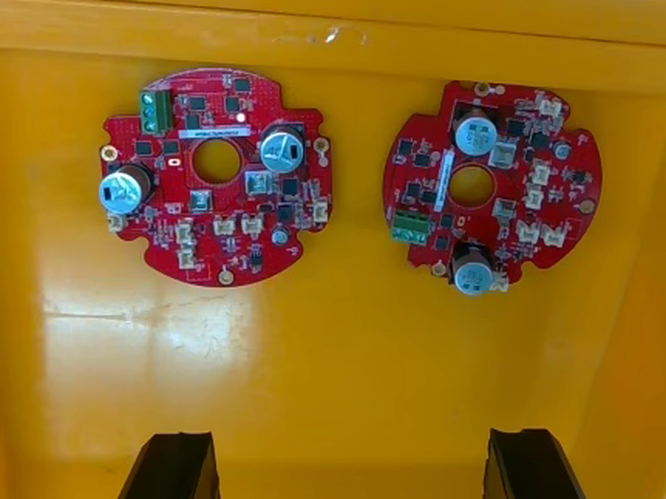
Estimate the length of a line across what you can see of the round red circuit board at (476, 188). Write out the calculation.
True size ≈ 9.0 cm
Edge pixels: (383, 184), (598, 195)
Size in the image = √((598 - 383)² + (195 - 184)²) = 215 px
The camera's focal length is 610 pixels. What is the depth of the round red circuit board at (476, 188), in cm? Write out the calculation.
Depth = focal length · true size / size in the image = 610 · 9.0 / 215 = 25.5 cm
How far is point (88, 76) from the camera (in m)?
0.236
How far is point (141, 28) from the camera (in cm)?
16.7
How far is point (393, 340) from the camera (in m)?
0.295
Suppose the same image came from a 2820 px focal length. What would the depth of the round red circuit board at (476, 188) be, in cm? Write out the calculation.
Depth = focal length · true size / size in the image = 2820 · 9.0 / 215 = 118.0 cm
